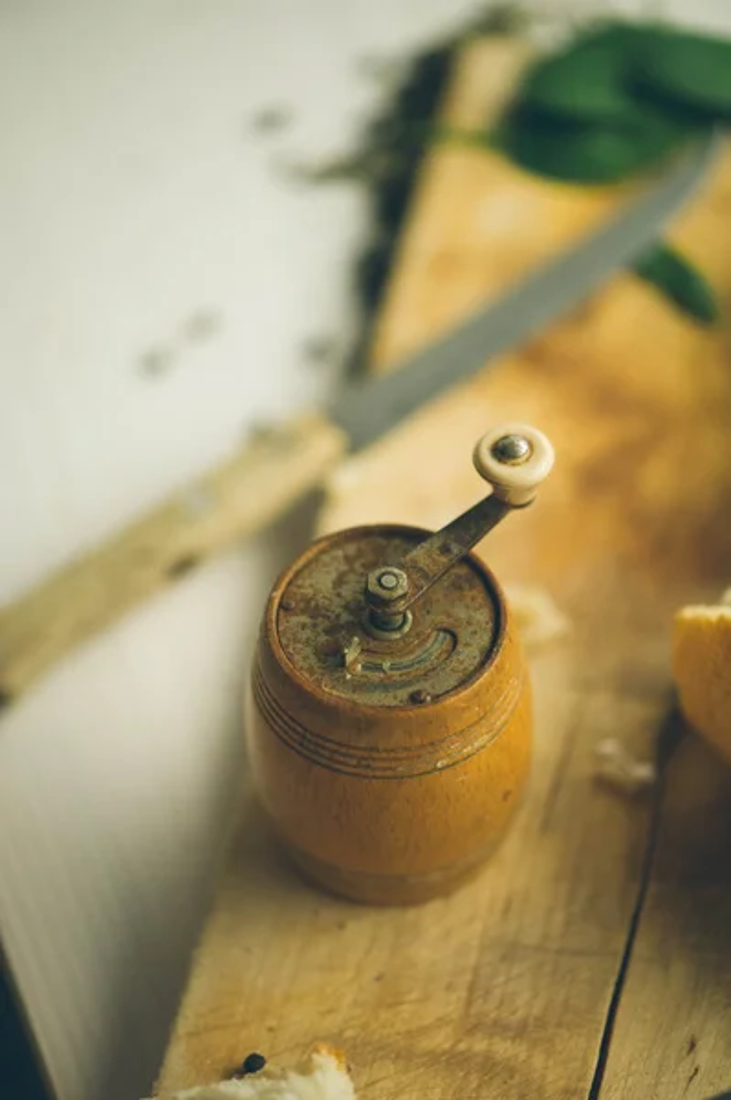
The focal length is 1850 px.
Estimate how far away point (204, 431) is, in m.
0.576
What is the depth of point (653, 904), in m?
0.424
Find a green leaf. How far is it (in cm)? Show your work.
Location: (589, 145)
Edges: (497, 145), (691, 132)
Span in the image = sqrt((691 - 497)^2 + (145 - 132)^2) = 194 px
Physical span ≈ 6.6 cm
Distance = focal length * physical span / span in the image = 1850 * 6.6 / 194 = 62.9 cm
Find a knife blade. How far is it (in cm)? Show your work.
Location: (517, 307)
Edges: (345, 431), (715, 153)
Span in the image = sqrt((715 - 345)^2 + (431 - 153)^2) = 463 px
Physical span ≈ 14.0 cm
Distance = focal length * physical span / span in the image = 1850 * 14.0 / 463 = 55.9 cm
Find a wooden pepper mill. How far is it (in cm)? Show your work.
Location: (398, 695)
Edges: (350, 897), (486, 435)
Span in the image = sqrt((486 - 350)^2 + (897 - 435)^2) = 482 px
Physical span ≈ 10.1 cm
Distance = focal length * physical span / span in the image = 1850 * 10.1 / 482 = 38.8 cm
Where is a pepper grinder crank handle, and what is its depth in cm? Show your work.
Location: (455, 539)
Edges: (367, 629), (543, 433)
Span in the image = sqrt((543 - 367)^2 + (629 - 433)^2) = 263 px
Physical span ≈ 5.5 cm
Distance = focal length * physical span / span in the image = 1850 * 5.5 / 263 = 38.7 cm
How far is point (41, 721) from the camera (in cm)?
48.8
